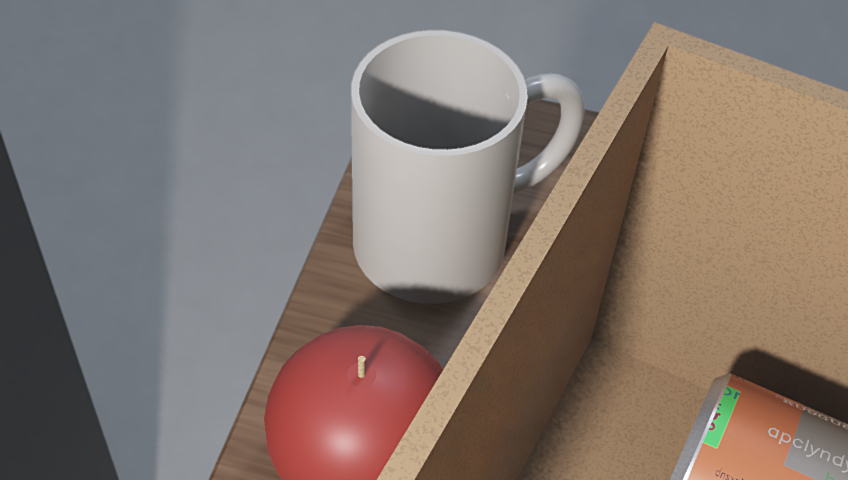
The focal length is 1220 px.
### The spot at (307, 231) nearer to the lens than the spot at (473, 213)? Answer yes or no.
No.

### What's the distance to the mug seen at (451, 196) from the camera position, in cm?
47.2 cm.

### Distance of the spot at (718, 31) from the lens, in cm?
191.3 cm.

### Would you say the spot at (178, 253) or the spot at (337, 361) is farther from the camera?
The spot at (178, 253).

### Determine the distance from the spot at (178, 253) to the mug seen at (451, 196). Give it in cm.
117.9 cm.

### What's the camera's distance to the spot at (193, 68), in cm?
181.7 cm.

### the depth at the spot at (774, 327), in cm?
45.6 cm.

